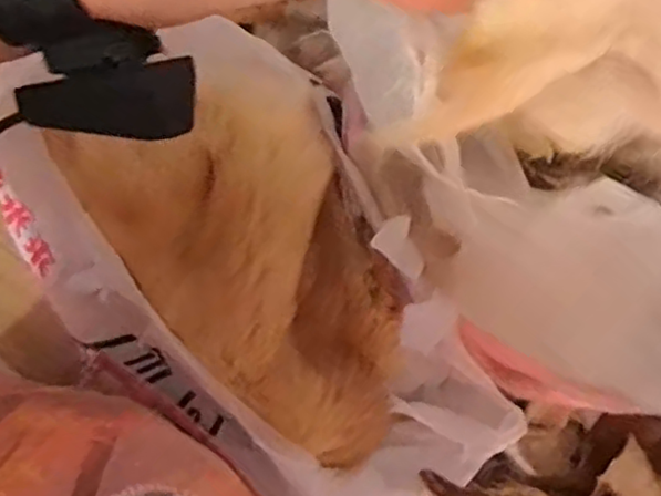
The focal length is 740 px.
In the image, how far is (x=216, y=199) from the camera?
35.9cm

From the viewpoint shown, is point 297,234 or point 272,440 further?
point 272,440

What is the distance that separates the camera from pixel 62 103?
0.952 feet

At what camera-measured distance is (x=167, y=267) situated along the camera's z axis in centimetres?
37.4

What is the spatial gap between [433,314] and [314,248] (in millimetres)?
70

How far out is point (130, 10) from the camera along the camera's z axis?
250mm

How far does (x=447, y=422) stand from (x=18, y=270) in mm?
297

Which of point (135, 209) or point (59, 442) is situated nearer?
point (59, 442)

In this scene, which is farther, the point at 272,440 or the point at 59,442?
the point at 272,440

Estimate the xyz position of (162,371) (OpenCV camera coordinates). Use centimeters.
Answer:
(-9.5, 7.0, 41.4)

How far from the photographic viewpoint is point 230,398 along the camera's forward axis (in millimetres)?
383

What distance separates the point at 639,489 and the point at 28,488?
36.0 cm

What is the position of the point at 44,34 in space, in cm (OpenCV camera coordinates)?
(-10.3, -7.7, 26.3)

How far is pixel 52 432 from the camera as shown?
0.992ft

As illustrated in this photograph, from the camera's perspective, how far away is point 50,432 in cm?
30.1

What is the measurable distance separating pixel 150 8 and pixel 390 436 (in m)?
0.30

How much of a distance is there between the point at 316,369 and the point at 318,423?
28 millimetres

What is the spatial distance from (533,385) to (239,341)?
185mm

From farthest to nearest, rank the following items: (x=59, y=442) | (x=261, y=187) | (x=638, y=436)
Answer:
1. (x=638, y=436)
2. (x=261, y=187)
3. (x=59, y=442)

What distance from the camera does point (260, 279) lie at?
1.171 feet

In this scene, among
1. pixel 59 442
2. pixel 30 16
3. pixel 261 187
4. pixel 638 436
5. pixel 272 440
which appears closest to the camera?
pixel 30 16

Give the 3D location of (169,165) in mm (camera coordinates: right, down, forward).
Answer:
(-79, -40, 360)

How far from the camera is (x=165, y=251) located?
37.3 centimetres
